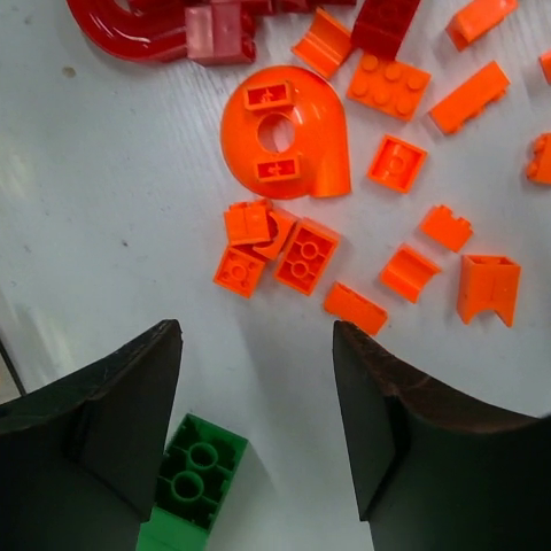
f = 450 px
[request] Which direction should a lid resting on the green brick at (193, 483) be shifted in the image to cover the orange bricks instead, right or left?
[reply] Right.
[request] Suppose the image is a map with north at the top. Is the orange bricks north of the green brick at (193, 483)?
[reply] Yes.
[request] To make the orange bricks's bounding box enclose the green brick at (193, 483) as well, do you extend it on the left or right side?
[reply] Left.
